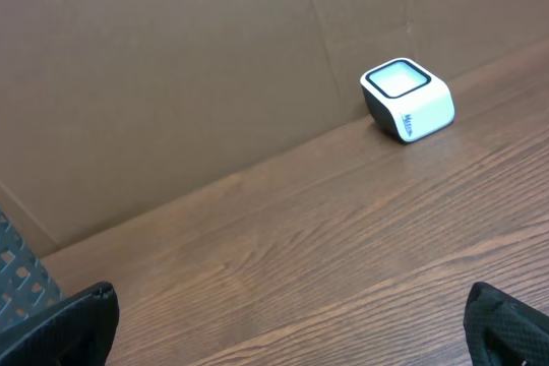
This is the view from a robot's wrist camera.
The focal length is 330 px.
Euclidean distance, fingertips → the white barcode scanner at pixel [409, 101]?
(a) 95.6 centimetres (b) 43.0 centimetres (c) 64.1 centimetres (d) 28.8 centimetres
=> (b) 43.0 centimetres
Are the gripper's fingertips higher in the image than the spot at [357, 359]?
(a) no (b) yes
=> (b) yes
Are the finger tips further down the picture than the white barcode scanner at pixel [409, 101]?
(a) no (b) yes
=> (b) yes
